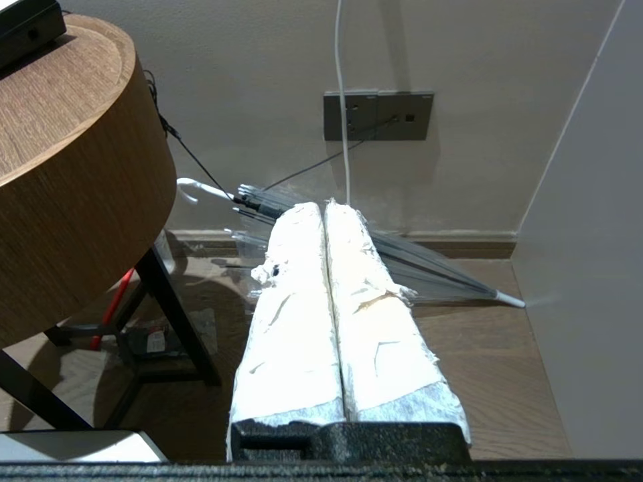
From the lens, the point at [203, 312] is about 906 mm away.
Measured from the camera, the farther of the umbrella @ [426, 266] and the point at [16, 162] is the umbrella @ [426, 266].
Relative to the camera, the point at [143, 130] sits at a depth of 414 mm.
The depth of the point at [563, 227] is 766 mm.
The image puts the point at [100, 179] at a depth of 365 mm.
